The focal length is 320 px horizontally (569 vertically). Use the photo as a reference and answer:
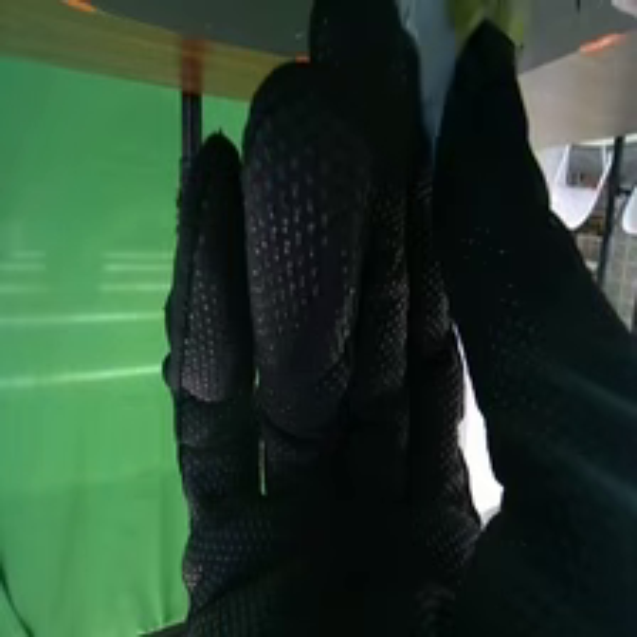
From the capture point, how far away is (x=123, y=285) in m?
1.049

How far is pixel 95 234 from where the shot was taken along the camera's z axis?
100.8 centimetres

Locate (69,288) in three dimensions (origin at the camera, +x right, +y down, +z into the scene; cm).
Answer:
(-79.5, -4.9, 100.3)

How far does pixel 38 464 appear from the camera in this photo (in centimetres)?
103.8

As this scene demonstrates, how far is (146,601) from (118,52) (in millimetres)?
1290

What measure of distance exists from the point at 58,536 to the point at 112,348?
414 mm

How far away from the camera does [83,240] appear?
1.000 meters

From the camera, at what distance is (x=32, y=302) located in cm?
97.7

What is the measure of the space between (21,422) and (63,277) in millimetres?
295

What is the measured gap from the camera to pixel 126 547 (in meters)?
1.160

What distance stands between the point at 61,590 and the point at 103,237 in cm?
71.7

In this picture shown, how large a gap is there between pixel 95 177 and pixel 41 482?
0.593 metres

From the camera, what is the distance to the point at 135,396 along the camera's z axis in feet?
3.619

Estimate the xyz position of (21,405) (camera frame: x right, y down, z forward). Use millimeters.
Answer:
(-942, 157, 1000)

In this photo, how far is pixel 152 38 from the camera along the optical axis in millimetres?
245

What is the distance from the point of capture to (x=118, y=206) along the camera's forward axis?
1.018 m

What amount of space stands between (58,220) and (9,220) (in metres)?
0.115

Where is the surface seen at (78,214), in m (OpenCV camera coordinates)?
(-0.755, -0.178, 0.987)
